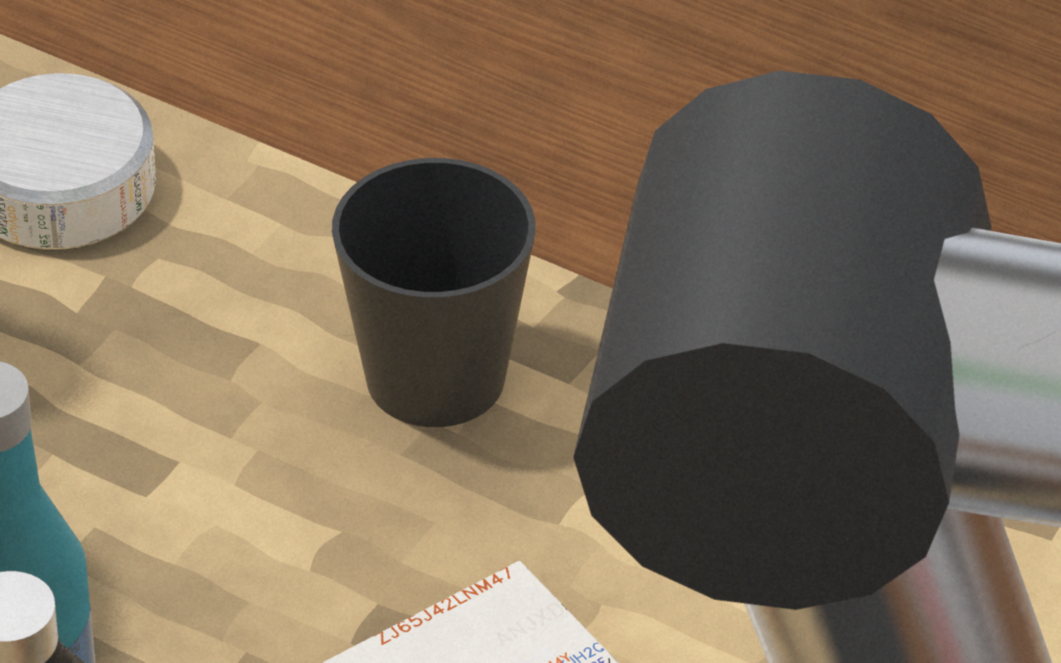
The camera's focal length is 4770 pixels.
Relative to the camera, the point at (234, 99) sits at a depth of 3.22 metres.
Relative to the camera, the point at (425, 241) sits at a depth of 2.02 metres.
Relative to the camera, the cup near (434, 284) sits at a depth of 2.03 metres.
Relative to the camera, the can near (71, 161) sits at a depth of 2.07 metres.
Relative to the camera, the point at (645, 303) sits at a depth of 1.37 metres.
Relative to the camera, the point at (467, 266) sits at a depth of 2.02 metres.
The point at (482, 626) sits 1.90 metres from the camera.
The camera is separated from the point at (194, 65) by 3.24 metres.
